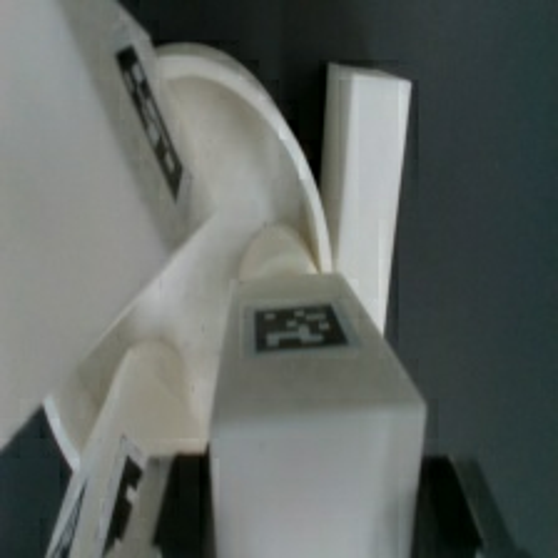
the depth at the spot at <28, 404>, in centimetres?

Its depth is about 6.4 centimetres.

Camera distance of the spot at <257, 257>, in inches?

Close to 6.0 inches.

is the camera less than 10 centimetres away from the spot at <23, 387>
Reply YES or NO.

YES.

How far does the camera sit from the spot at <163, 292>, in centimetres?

15.2 centimetres or so.

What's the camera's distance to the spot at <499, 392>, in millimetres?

It's roughly 204 millimetres from the lens.

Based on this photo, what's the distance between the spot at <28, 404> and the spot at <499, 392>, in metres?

It's about 0.209 metres.

